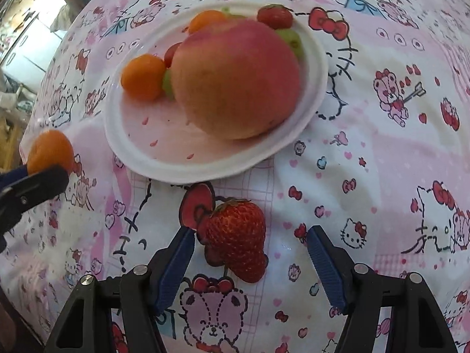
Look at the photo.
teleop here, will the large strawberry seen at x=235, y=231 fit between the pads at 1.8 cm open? Nope.
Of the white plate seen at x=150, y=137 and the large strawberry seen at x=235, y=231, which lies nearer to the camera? large strawberry
